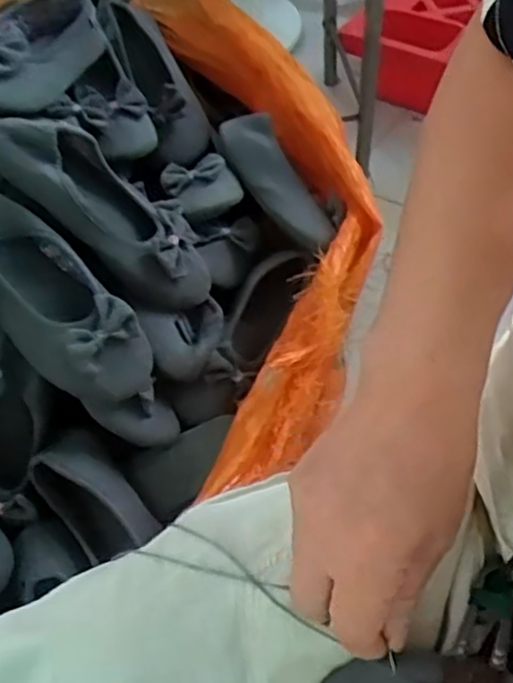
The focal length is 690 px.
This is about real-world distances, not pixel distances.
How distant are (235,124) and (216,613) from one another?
0.631 metres

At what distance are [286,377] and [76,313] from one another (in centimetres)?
20.4

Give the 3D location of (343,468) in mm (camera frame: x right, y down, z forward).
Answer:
(38, 55, 298)

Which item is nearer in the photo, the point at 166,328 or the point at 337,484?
the point at 337,484

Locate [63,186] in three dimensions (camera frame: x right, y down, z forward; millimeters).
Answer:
(-175, -141, 627)

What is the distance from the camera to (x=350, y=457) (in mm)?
299

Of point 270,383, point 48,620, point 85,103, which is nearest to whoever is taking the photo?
point 48,620

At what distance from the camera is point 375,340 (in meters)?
0.326

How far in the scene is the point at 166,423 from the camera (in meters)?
0.686

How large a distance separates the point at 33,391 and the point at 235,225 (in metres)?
0.290

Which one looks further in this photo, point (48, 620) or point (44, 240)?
point (44, 240)

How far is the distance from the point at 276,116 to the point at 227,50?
173 millimetres

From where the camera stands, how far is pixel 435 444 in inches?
11.62

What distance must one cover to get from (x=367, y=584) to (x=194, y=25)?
85.3 centimetres

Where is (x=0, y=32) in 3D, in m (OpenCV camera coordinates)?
(-0.288, -0.349, 0.782)

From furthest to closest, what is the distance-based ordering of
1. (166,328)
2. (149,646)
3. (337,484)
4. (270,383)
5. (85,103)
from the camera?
(85,103)
(166,328)
(270,383)
(149,646)
(337,484)

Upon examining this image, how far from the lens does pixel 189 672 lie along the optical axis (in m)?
0.323

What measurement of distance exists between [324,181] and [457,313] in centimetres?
59.8

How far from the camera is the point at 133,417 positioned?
663mm

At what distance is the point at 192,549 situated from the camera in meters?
0.367

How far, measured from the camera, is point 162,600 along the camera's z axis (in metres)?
0.346

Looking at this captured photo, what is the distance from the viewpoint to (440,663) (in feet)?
1.056

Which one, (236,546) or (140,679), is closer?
(140,679)
